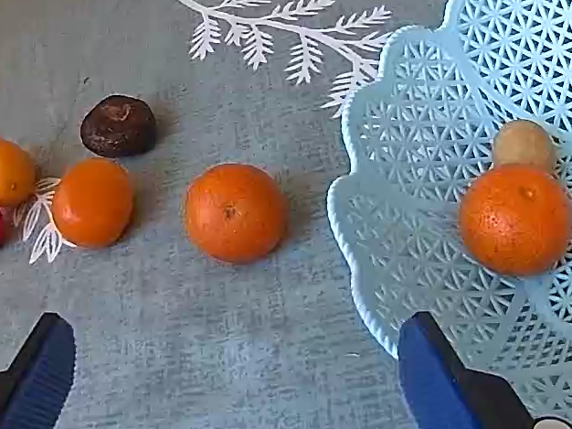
**Suppose the small tan fruit at (524,143) gets nudged to the right in the picture; would it end up more centred?**
No

**Which of the orange fruit at (235,212) or the small tan fruit at (524,143) leaves more empty space between itself and the bottom of the image?**
The small tan fruit

**Would moving the small tan fruit at (524,143) leftward in the camera view bring it horizontally closer to the orange fruit at (235,212)?**
Yes

